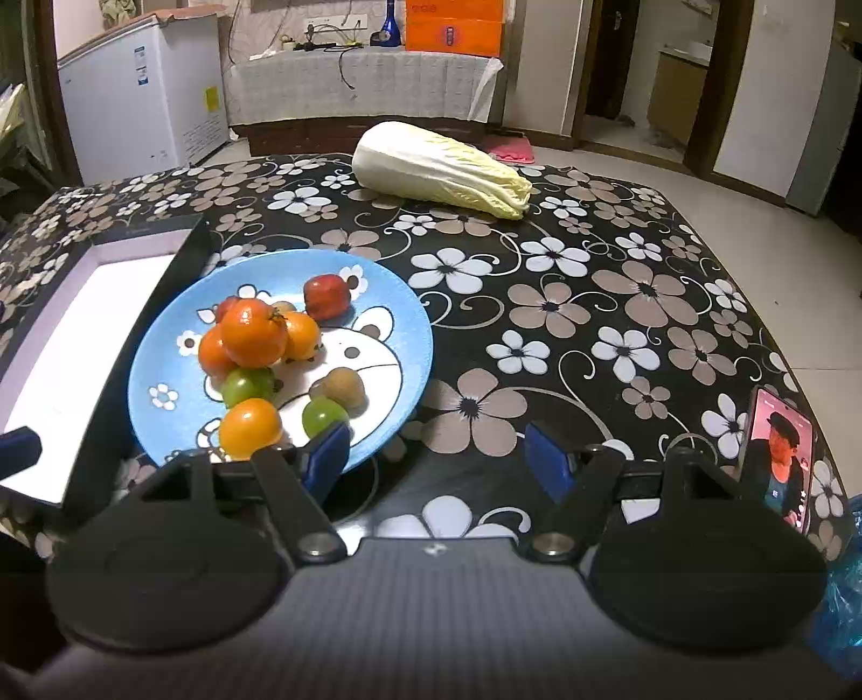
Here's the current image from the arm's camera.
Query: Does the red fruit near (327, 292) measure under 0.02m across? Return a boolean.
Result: False
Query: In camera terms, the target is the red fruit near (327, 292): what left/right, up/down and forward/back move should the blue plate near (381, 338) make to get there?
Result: 0.038m to the left / 0.032m up / 0.003m back
